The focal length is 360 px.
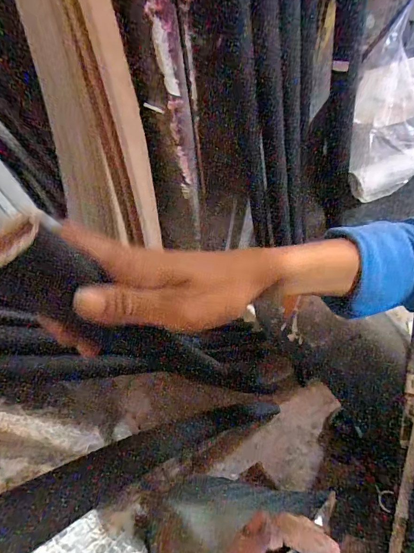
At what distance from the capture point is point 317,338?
0.503 metres

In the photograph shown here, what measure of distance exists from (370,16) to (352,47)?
3.8cm

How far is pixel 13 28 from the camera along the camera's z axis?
63.1 centimetres

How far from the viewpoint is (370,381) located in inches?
18.66

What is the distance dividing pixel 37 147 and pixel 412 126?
2.287 feet

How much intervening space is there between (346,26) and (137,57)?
0.283 metres

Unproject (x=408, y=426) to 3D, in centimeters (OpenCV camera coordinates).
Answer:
(25.7, 19.1, 43.5)

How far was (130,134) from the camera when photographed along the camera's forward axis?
532mm

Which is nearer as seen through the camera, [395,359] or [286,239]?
[395,359]

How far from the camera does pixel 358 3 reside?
0.465 meters

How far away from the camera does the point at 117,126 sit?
1.708 feet

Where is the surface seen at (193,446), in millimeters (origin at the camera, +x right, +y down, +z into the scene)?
(-17, 237, 484)

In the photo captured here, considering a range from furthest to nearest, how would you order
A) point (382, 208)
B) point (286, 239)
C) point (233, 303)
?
point (286, 239)
point (382, 208)
point (233, 303)

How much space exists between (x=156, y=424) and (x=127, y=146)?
40.6 cm

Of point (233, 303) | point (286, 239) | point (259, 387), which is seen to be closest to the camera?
point (233, 303)

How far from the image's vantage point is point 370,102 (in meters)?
0.511

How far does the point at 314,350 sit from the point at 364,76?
0.392m

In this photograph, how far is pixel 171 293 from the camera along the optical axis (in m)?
0.202

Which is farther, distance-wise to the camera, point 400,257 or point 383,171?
point 383,171

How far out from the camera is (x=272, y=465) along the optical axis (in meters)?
0.708

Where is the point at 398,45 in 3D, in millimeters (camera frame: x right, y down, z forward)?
(260, -308, 486)

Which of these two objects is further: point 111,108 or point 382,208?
point 382,208

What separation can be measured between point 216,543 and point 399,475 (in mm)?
236
